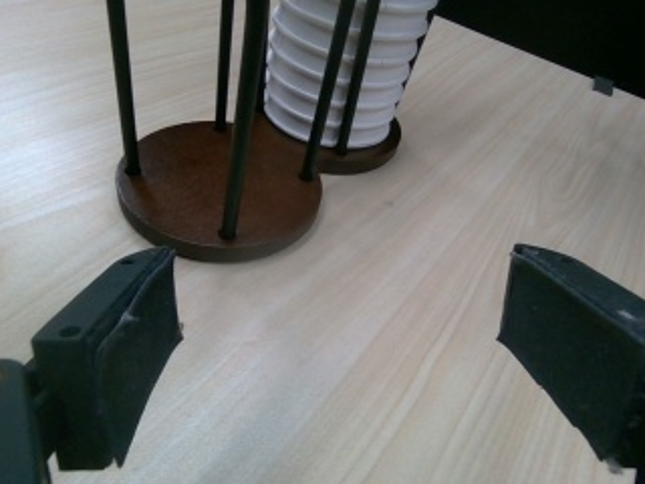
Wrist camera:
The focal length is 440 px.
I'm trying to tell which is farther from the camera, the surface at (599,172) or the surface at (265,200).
the surface at (599,172)
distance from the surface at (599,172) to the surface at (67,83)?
about 39.6 cm
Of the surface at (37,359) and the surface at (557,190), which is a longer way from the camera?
the surface at (557,190)
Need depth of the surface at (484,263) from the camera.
about 24.5 cm
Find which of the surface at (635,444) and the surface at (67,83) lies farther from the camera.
the surface at (67,83)
